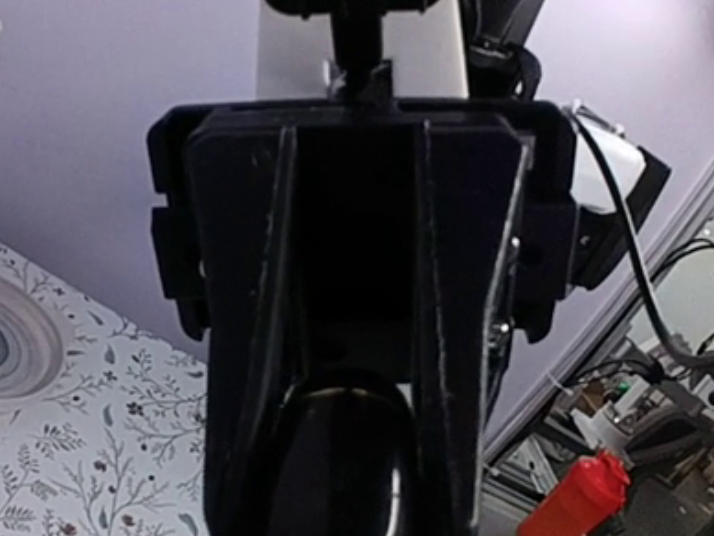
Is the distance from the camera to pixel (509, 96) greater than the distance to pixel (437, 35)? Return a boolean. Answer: True
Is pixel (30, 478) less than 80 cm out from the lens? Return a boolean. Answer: True
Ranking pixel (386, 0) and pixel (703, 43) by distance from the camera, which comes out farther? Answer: Pixel (703, 43) lies farther out.
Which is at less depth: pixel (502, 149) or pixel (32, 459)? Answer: The closer one is pixel (502, 149).
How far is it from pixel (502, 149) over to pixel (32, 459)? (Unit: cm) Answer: Approximately 46.2 cm.
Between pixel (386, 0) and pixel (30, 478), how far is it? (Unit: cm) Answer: Approximately 45.5 cm.
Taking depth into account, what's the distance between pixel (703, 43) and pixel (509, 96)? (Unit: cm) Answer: Best guess: 63.0 cm.
